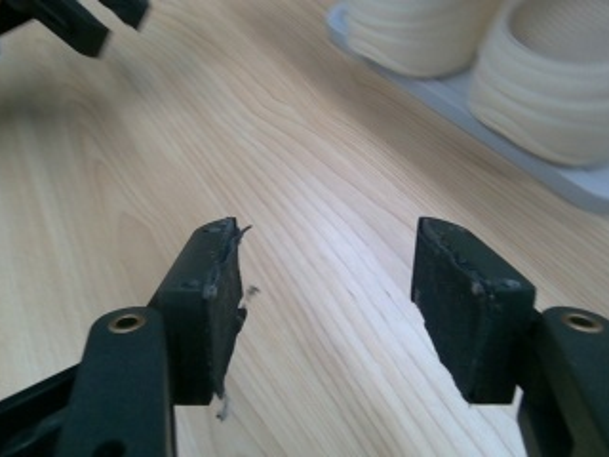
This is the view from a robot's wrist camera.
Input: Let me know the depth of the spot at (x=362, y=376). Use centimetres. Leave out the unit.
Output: 18.0
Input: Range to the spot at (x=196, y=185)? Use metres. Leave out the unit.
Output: 0.257
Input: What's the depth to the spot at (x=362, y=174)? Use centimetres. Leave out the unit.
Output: 23.8
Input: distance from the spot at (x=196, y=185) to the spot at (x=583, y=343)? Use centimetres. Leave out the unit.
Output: 22.6
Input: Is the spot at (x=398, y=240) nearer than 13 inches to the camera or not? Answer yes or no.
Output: yes
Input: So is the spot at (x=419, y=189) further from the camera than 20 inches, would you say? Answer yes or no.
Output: no
